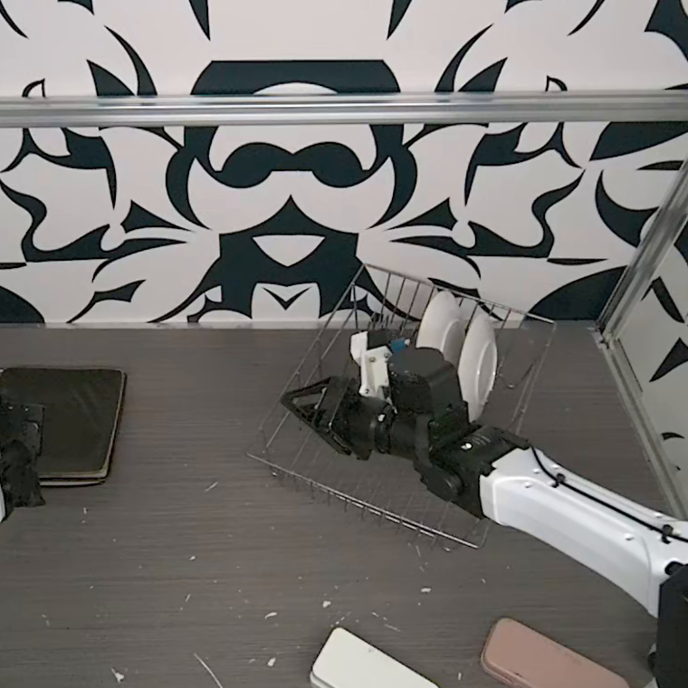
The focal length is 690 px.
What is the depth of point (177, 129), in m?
1.002
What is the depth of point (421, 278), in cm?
118.7
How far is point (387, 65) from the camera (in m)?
0.933
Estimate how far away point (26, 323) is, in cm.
126.0
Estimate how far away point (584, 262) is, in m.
1.200
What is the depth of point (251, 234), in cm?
115.0
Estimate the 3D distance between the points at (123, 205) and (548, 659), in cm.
89.1
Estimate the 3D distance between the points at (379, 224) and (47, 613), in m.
0.781
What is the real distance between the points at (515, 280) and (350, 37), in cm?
53.4
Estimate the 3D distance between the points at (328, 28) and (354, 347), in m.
0.430
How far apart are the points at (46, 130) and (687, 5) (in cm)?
87.1
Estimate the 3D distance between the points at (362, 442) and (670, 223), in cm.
72.8
